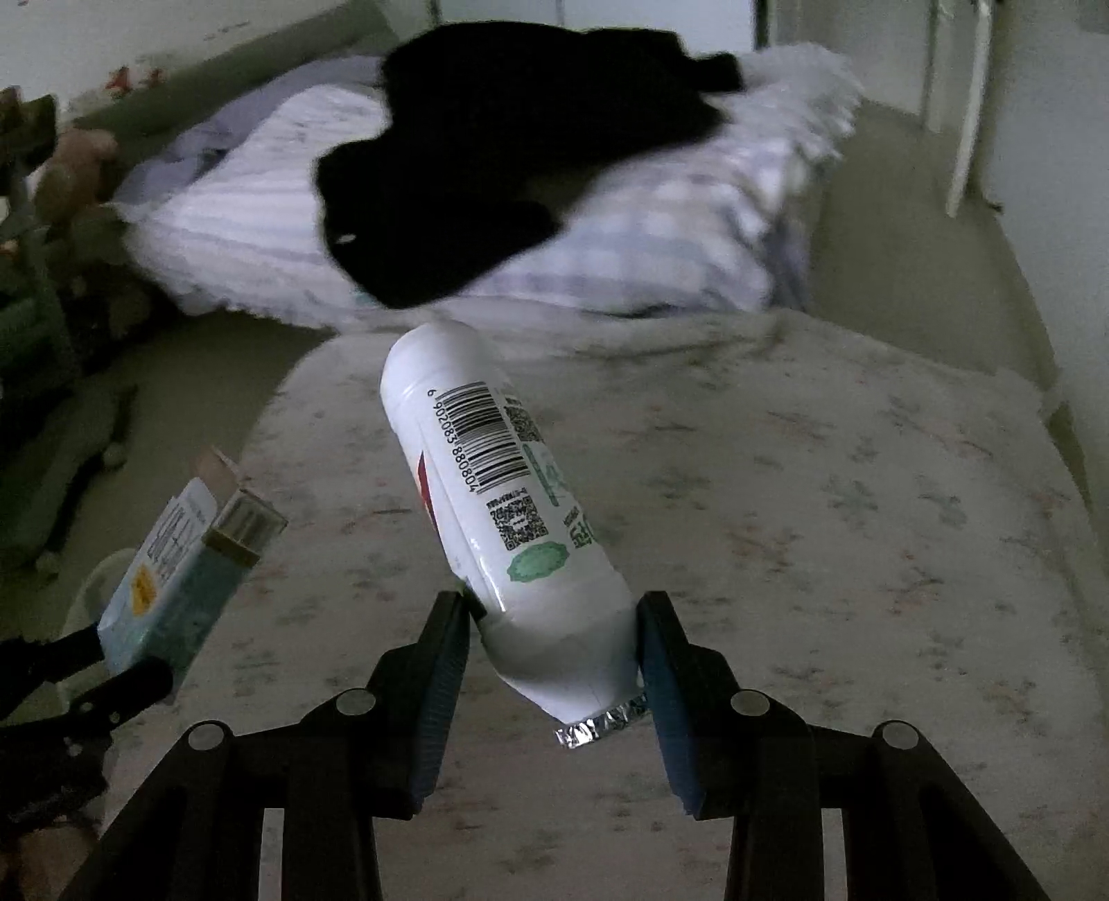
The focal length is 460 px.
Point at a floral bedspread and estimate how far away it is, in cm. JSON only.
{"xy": [798, 520], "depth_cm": 28.5}
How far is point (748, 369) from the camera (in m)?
0.365
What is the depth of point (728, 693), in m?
0.072
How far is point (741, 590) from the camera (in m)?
0.262
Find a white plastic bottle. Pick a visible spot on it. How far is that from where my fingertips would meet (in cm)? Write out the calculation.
Where the fingertips would meet: at (560, 581), depth ≈ 12.9 cm
White plastic bottle: at (500, 500), depth ≈ 10.8 cm
Forward = object depth - fingertip depth = 10.8 - 12.9 = -2.1 cm
Right of the fingertips ≈ -1.4 cm
Down from the fingertips ≈ -2.6 cm
Distance = sqrt(forward^2 + right^2 + down^2) = sqrt((-2.1)^2 + (-1.4)^2 + (-2.6)^2) = 3.6 cm
